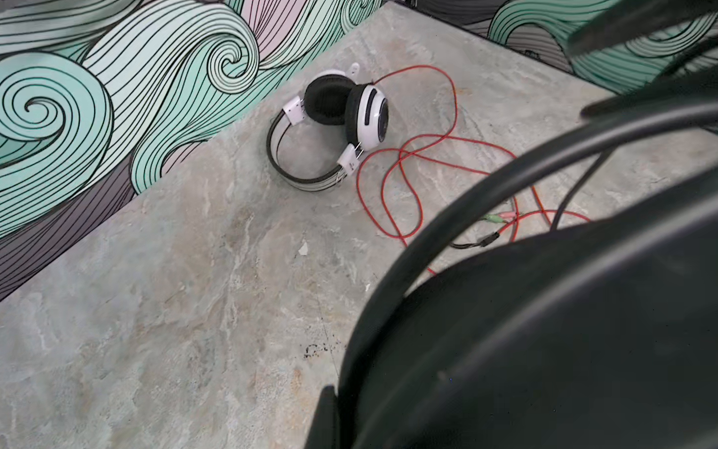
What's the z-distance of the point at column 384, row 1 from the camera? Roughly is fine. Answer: Looks like 802 mm.
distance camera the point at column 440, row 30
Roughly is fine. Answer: 720 mm or so.
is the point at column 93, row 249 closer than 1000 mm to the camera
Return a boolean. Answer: true
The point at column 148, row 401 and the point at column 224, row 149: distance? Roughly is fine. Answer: Somewhere around 397 mm.
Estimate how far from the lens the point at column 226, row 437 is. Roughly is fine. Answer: It's 404 mm away.
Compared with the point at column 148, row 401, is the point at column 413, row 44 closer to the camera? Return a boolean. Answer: false
